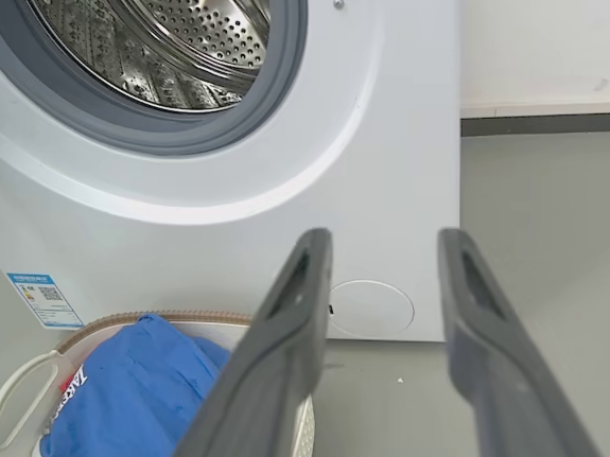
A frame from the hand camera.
1. Find out if the point at (350, 445) is farther than 150 centimetres from the camera
(a) No (b) Yes
a
2. Given 30 centimetres, is the point at (28, 29) nearer the camera than that?
(a) Yes (b) No
b
3. So which is further, the point at (34, 288) or the point at (591, 56)?
(a) the point at (34, 288) (b) the point at (591, 56)
b
4. I want to know how far the point at (553, 106) is from the camera.
(a) 47 centimetres (b) 104 centimetres (c) 227 centimetres
b
5. Report the point-to-point distance between the point at (34, 288) and the point at (97, 390).
(a) 26 centimetres (b) 56 centimetres
a
6. I need to know if the point at (97, 390) is closer than 93 centimetres to the camera.
(a) No (b) Yes
b
7. Looking at this photo, what's the depth of the point at (380, 318)?
(a) 67 centimetres (b) 35 centimetres
a
